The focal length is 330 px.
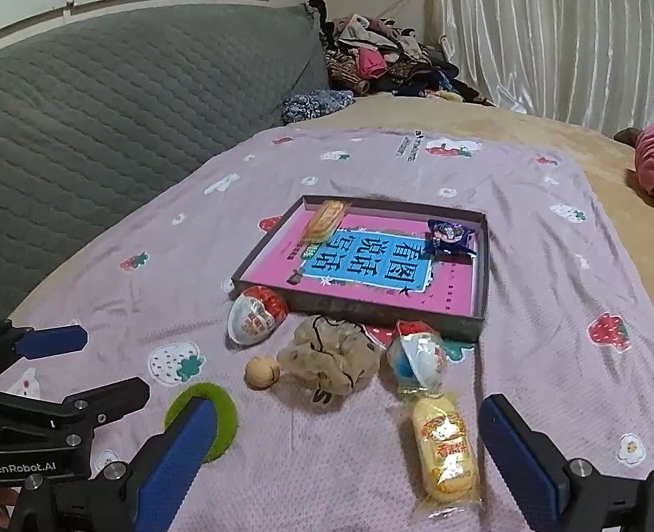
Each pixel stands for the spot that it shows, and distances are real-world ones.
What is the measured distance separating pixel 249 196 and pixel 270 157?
0.204 metres

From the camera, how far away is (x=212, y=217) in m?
0.608

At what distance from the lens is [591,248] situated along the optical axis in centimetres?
41.1

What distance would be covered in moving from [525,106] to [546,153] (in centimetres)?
168.6

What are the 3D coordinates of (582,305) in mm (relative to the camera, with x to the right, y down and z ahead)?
(317, 41, 324)

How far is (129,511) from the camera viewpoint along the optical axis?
0.166 ft

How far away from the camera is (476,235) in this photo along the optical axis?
456 millimetres

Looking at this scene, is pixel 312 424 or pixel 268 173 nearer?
pixel 312 424

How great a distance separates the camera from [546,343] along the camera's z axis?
29.1 cm

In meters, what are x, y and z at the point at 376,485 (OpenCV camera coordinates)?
(0.035, 0.162, 0.208)

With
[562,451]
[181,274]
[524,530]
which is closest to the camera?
[524,530]

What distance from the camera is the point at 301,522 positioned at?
18.8 cm

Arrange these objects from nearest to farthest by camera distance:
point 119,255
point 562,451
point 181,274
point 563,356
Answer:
1. point 562,451
2. point 563,356
3. point 181,274
4. point 119,255

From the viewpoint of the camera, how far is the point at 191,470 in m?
0.084

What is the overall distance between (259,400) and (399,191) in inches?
17.39

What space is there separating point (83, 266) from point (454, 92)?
216.3cm

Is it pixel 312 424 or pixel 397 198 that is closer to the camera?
pixel 312 424

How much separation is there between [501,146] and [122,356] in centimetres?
96.2

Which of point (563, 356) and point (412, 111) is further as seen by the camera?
point (412, 111)

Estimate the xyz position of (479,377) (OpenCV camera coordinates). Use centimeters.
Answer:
(14.4, 10.3, 28.0)

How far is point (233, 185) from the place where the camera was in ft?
2.327

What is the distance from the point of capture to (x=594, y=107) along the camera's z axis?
1744 mm

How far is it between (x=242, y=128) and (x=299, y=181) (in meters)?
0.596
